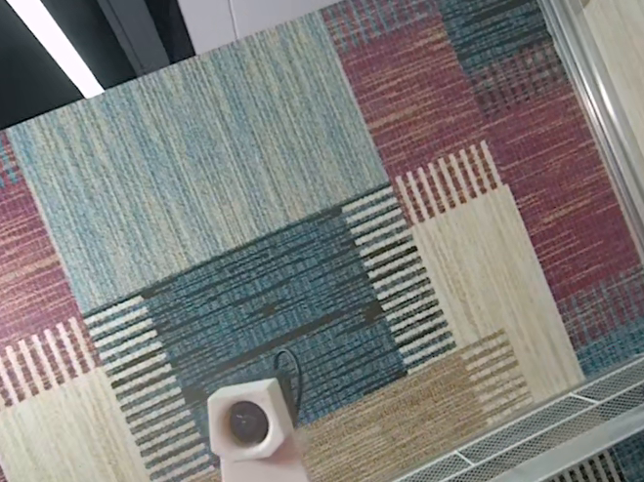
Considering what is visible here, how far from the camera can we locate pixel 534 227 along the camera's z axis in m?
0.837

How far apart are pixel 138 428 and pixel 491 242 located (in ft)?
1.573

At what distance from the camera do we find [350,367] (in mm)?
798

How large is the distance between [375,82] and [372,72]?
1.2 cm

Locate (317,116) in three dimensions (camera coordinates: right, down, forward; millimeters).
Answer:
(1, -136, 848)

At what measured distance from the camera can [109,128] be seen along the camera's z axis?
0.834m

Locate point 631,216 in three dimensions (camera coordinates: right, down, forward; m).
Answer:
(0.411, -0.028, 0.840)

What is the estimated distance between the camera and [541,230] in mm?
837

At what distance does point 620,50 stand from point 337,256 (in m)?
0.411

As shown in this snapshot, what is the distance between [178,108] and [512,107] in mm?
416

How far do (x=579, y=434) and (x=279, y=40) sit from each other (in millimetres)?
571

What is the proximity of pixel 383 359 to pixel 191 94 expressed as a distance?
37.6 cm

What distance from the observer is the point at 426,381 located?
0.799 metres

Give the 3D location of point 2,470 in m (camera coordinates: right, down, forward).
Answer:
(-0.358, 0.249, 0.765)

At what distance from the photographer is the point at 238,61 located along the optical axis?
85.4cm

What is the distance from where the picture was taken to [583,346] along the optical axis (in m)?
0.815

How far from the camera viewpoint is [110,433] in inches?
30.55

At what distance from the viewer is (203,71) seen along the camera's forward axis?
2.789ft
